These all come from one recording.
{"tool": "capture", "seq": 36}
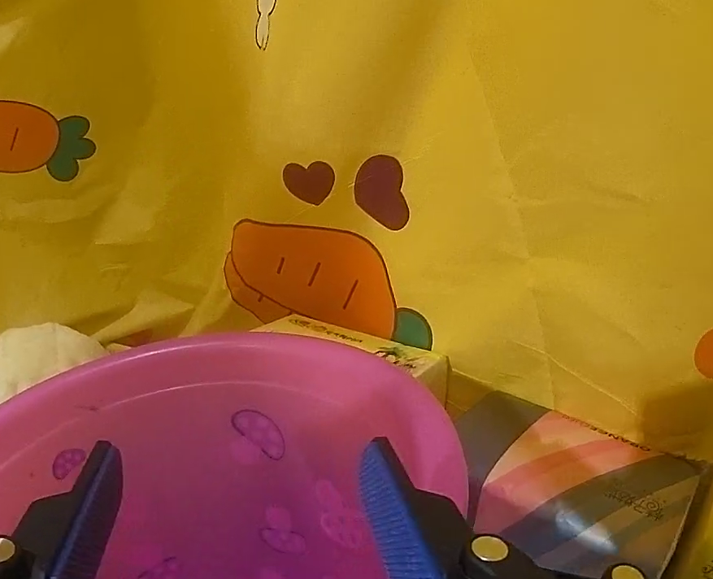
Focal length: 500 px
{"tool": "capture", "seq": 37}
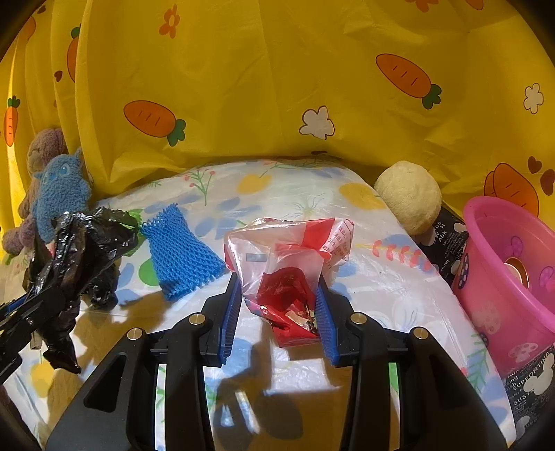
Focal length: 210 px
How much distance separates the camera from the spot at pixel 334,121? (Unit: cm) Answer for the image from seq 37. 32.9
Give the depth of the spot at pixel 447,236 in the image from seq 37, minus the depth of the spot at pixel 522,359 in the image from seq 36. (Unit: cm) 5.8
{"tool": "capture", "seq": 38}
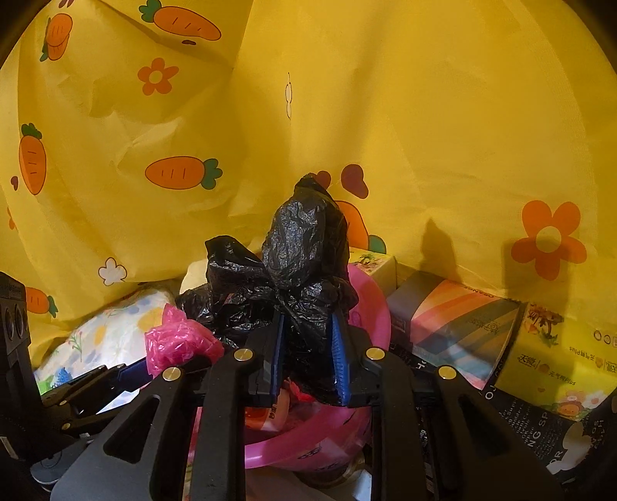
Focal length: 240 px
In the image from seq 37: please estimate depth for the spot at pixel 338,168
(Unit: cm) 38.8
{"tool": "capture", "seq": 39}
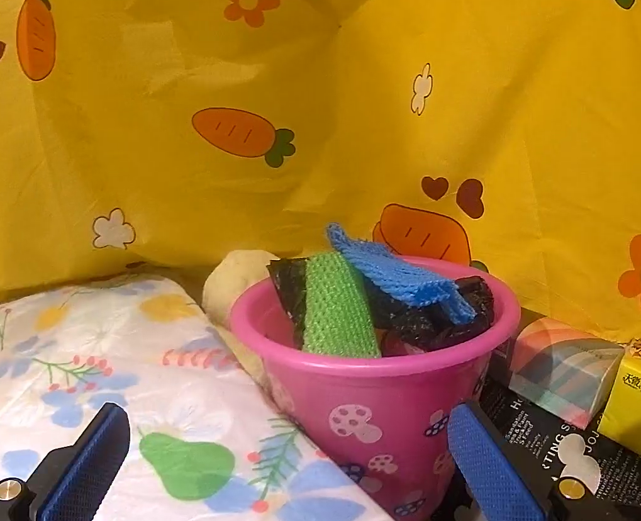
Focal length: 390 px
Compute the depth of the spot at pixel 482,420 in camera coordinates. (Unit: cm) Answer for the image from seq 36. 28.7
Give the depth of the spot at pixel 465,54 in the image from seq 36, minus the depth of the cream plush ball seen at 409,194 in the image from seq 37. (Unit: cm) -6.2
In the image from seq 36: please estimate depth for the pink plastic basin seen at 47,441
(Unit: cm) 22.8
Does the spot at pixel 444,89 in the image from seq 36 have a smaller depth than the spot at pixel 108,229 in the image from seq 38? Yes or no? yes
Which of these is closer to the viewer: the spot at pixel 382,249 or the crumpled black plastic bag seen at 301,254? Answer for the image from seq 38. crumpled black plastic bag seen at 301,254
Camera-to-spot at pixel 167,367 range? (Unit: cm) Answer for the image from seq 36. 26.8
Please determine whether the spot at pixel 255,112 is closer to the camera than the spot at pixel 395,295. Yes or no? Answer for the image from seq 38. no
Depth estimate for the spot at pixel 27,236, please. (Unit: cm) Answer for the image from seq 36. 43.0
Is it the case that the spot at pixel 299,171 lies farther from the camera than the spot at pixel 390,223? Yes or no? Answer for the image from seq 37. yes
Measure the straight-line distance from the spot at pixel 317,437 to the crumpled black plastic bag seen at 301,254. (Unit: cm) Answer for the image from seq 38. 9.6
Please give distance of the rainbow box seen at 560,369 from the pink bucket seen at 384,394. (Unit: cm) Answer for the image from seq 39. 21.6
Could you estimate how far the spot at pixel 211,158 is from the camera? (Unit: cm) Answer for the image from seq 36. 42.5
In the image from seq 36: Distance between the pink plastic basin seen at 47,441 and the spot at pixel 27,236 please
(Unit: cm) 29.7
